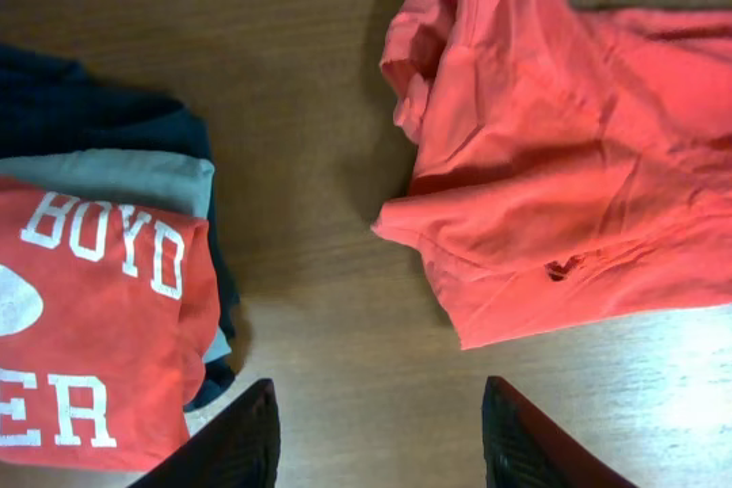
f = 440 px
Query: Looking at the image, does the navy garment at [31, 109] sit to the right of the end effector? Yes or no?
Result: no
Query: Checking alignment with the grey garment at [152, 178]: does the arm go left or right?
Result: left
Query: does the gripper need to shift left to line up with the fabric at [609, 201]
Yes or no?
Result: no
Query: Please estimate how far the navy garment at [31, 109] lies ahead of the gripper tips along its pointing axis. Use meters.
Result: 0.253 meters
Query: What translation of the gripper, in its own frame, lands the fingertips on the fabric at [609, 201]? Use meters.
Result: 0.169 meters right; 0.043 meters down; 0.239 meters forward
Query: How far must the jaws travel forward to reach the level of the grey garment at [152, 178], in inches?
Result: 7.8 inches
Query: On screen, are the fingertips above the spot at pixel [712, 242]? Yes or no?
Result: no
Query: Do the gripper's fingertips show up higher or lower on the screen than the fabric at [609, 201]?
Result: lower
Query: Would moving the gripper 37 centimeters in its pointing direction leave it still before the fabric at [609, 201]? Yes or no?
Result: no
